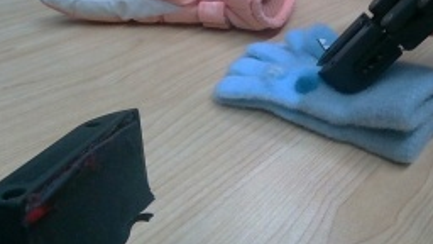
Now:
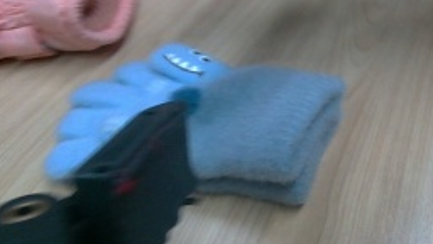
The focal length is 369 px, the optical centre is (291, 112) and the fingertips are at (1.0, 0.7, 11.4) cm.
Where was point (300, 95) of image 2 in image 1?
[426, 74]
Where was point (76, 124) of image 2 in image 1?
[246, 66]
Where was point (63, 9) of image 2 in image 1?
out of view
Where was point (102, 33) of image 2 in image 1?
[270, 18]
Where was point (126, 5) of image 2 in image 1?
[287, 7]
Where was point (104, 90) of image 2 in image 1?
[271, 50]
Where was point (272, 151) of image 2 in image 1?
[398, 101]
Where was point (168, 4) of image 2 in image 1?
[317, 15]
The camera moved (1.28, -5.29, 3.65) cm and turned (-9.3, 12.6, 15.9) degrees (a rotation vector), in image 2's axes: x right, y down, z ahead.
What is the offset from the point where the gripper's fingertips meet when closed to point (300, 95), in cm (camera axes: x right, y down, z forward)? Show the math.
In image 1: (426, 74)
Lens distortion: small
Corrected for the turn = (426, 74) rotated by (9.3, -12.6, -15.9) degrees = (320, -9)
Shift in y = -9 − 95 = -104 px
Pixels from centre = -9 − 112 = -121 px
Depth = (focal length × move down − pixels from centre × move ahead) / shift = (369 × (-5.29) − (-121) × 3.65) / (-104) = (-1952.01 − (-441.65)) / (-104) = -1510.36 / (-104) = 14.5 cm
Right of the camera = (x − centre x) × depth / focal length = (300 − 291) × 14.5 / 369 = 0.4 cm
Down from the camera = (y − centre y) × depth / focal length = (95 − 112) × 14.5 / 369 = -0.7 cm
From the fingertips = (right, down, depth) − fingertips = (0.4, -0.7, 14.5) − (1.0, 0.7, 11.4) = (-0.6, -1.4, 3.1) cm
If I closed now, would that point be between the fingertips? no
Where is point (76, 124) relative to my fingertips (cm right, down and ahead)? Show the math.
In image 1: (246, 66)
Lens distortion: small
Corrected for the turn = (246, 66) rotated by (9.3, -12.6, -15.9) degrees = (137, 27)
Shift in y = 27 − 124 = -97 px
Pixels from centre = 27 − 112 = -85 px
Depth = (focal length × move down − pixels from centre × move ahead) / shift = (369 × (-5.29) − (-85) × 3.65) / (-97) = (-1952.01 − (-310.25)) / (-97) = -1641.76 / (-97) = 16.9 cm
Right of the camera = (x − centre x) × depth / focal length = (76 − 291) × 16.9 / 369 = -9.8 cm
Down from the camera = (y − centre y) × depth / focal length = (124 − 112) × 16.9 / 369 = 0.5 cm
From the fingertips = (right, down, depth) − fingertips = (-9.8, 0.5, 16.9) − (1.0, 0.7, 11.4) = (-10.8, -0.2, 5.5) cm
If I closed now, would that point be between the fingertips? no
